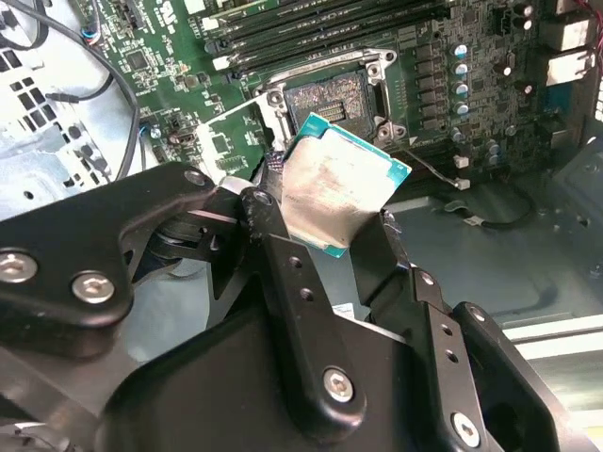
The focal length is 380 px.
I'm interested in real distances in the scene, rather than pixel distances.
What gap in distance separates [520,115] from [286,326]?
28.2 centimetres

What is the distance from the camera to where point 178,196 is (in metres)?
0.094

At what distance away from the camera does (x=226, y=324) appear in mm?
73

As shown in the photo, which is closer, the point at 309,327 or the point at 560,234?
the point at 309,327

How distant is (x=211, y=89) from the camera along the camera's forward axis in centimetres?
26.9

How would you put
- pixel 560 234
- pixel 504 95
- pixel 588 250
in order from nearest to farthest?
pixel 588 250
pixel 560 234
pixel 504 95

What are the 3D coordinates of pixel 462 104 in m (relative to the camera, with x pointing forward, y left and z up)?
(0.266, -0.116, 0.086)

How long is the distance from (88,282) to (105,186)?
0.099 ft

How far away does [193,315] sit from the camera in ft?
0.920

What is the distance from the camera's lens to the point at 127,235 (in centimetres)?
7.7

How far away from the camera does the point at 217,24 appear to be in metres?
0.228

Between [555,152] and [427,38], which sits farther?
[555,152]

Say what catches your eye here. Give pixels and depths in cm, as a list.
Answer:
- cpu cover (274, 111): 26.9 cm

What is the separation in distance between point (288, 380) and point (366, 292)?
2.85 inches

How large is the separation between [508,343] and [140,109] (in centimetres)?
27.6

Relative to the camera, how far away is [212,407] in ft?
0.185

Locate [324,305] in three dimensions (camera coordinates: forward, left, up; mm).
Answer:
(79, -5, -17)

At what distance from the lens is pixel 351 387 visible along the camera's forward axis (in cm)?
6.4
